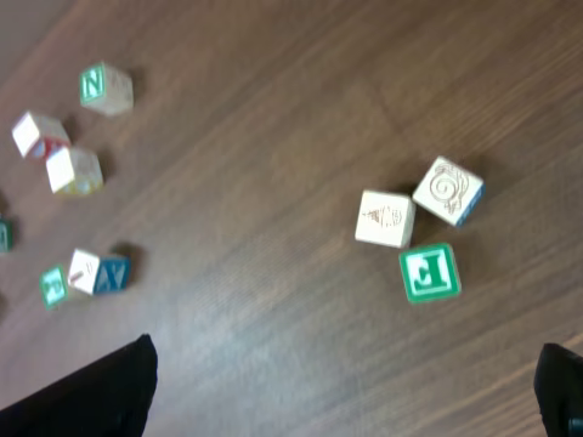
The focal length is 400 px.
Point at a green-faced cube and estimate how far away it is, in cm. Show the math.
Pixel: (429, 271)
Edges: (403, 278), (455, 268)
Size in pixels = √((455 − 403)² + (278 − 268)²) = 53 px
True size ≈ 3.0 cm
Distance from the camera = focal length × true size ÷ size in pixels = 400 × 3.0 ÷ 53 = 22.6 cm
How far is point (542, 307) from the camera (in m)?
0.232
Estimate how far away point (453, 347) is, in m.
0.246
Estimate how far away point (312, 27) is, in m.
0.302
